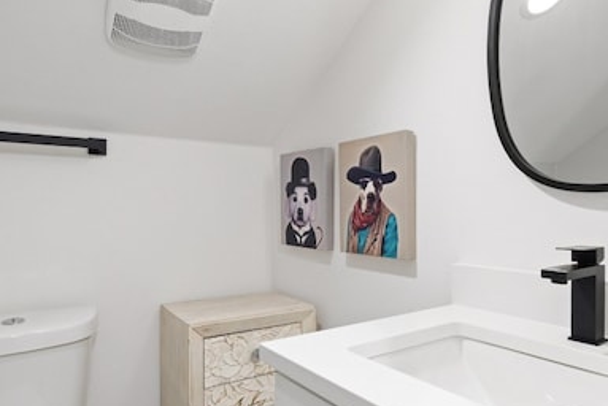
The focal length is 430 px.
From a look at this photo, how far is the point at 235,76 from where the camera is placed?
4.57 ft

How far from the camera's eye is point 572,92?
86 centimetres

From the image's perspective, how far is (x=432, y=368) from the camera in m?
0.79

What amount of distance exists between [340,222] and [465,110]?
50cm

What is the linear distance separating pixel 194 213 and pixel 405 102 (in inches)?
33.5

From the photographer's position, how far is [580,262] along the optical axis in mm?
711

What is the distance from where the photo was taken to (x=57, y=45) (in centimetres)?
115

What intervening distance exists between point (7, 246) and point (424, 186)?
121cm

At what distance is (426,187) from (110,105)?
98 cm

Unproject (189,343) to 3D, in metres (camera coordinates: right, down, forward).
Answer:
(-0.33, 0.40, 1.20)

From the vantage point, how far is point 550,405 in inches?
27.0

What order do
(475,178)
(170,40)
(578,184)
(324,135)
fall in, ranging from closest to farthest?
(578,184)
(475,178)
(170,40)
(324,135)

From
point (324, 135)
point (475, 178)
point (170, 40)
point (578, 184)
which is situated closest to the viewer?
point (578, 184)

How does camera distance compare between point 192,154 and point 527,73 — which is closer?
point 527,73

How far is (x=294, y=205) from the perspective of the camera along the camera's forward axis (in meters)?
1.53

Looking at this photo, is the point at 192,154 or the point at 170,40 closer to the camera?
the point at 170,40

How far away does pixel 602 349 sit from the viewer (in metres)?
0.68

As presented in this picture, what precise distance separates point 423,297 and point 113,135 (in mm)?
1104

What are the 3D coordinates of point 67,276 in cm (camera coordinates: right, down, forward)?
(-75, 24, 134)

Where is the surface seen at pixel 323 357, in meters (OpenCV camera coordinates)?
(0.03, 0.24, 0.64)

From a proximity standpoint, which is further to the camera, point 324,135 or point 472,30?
point 324,135

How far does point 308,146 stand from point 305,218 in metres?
0.26

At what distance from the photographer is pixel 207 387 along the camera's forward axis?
3.97 ft
